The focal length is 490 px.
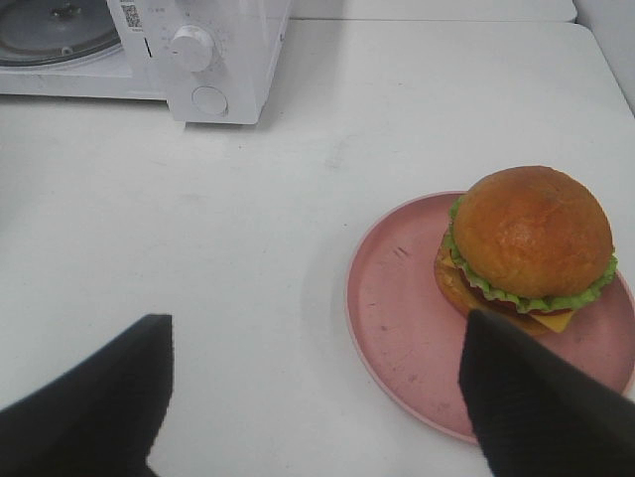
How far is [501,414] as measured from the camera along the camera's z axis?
0.329 ft

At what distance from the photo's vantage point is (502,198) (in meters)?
0.331

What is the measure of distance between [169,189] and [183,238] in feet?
0.217

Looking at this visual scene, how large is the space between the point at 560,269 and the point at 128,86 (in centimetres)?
42.8

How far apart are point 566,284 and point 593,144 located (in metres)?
0.263

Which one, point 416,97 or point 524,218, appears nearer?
point 524,218

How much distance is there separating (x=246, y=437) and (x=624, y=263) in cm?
33.7

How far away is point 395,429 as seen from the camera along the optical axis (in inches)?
13.49

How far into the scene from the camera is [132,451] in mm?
96

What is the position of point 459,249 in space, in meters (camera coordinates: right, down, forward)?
(0.101, 0.022, 0.353)

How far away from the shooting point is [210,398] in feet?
1.181

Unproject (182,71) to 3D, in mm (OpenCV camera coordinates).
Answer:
(-130, -142, 477)

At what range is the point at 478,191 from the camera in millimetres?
348

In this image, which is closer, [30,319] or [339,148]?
[30,319]

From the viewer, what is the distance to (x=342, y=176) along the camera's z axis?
494 millimetres

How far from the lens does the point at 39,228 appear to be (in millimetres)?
467

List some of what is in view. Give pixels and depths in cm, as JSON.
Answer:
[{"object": "pink plate", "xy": [398, 318], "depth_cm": 39.0}, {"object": "burger", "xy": [529, 243], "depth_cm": 31.6}]

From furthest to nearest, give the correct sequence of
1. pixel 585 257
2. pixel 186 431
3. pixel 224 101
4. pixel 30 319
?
pixel 224 101 → pixel 30 319 → pixel 186 431 → pixel 585 257
